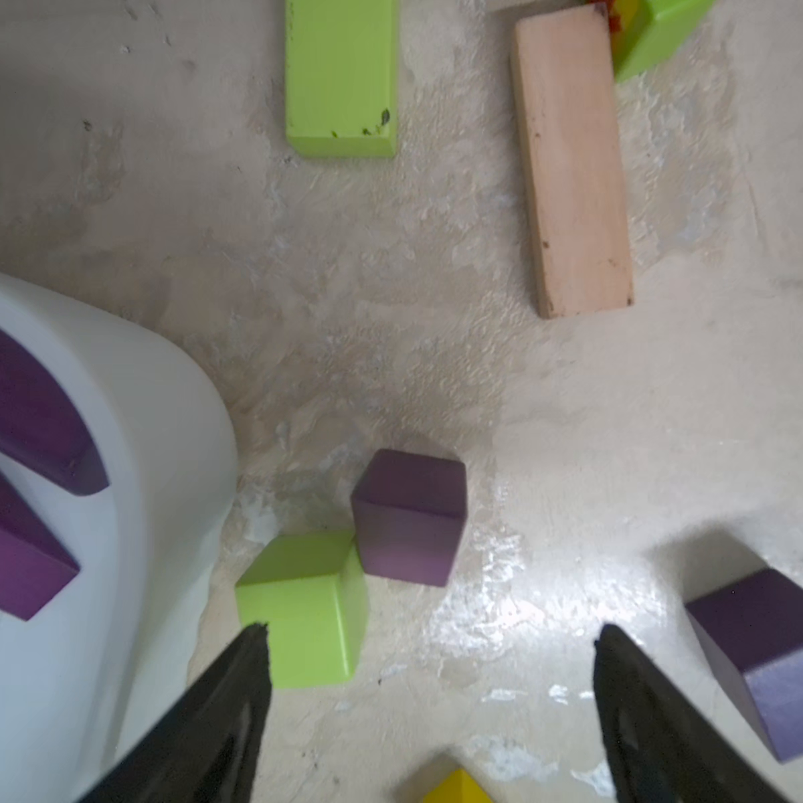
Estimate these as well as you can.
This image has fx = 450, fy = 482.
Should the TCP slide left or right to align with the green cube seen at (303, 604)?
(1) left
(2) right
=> 1
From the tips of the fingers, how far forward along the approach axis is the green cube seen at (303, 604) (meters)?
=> 0.023 meters.
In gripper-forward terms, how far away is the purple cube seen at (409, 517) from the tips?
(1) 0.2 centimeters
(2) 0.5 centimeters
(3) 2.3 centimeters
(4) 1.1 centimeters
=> 3
